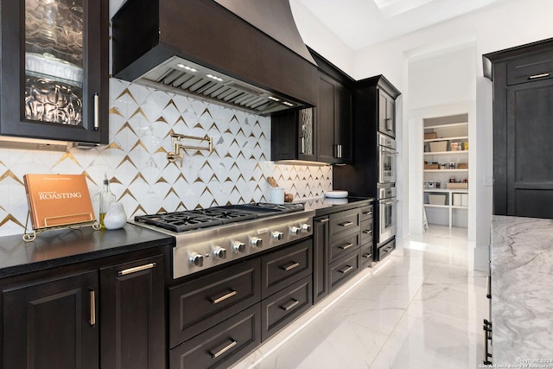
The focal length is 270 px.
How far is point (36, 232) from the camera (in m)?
1.348
